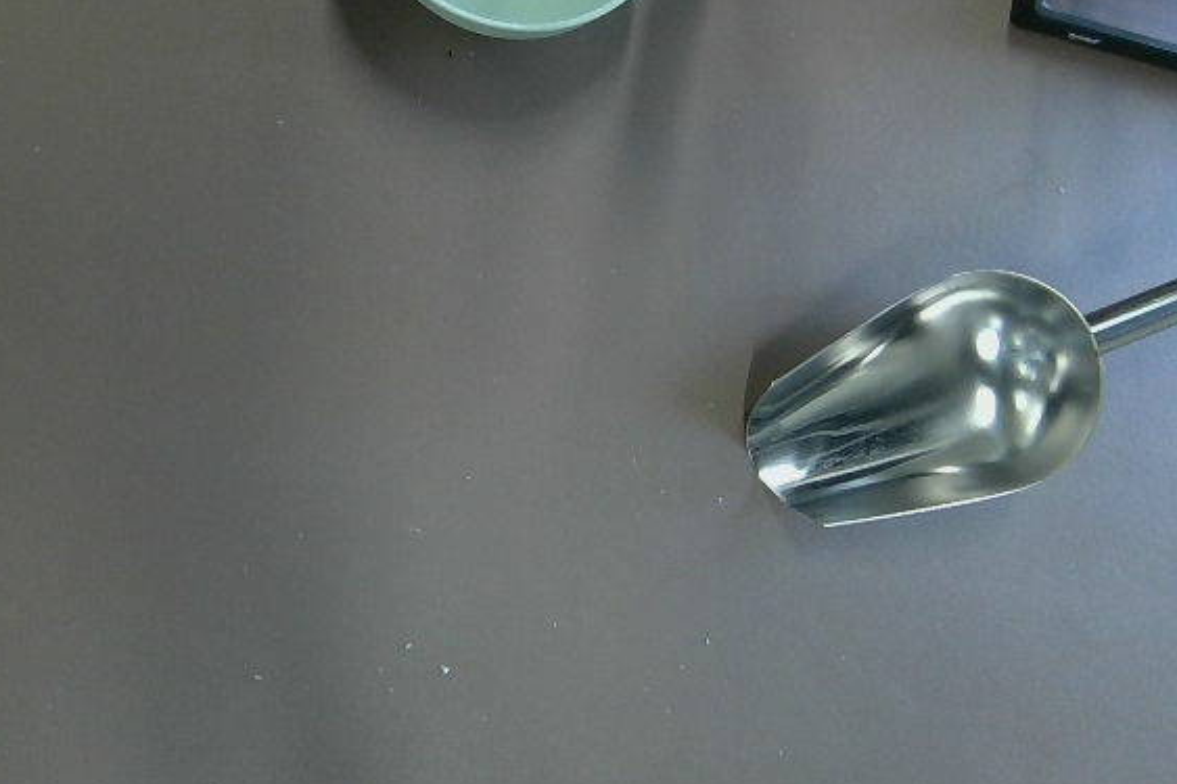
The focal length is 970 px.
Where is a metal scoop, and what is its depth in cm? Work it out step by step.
Location: (958, 396)
Edges: (924, 289), (1022, 486)
Apparent size = √((1022 - 924)² + (486 - 289)²) = 220 px
True size ≈ 9.5 cm
Depth = focal length · true size / apparent size = 970 · 9.5 / 220 = 41.9 cm
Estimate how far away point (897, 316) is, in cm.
41.7
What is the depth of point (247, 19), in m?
0.419
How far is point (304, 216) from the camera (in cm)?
41.8
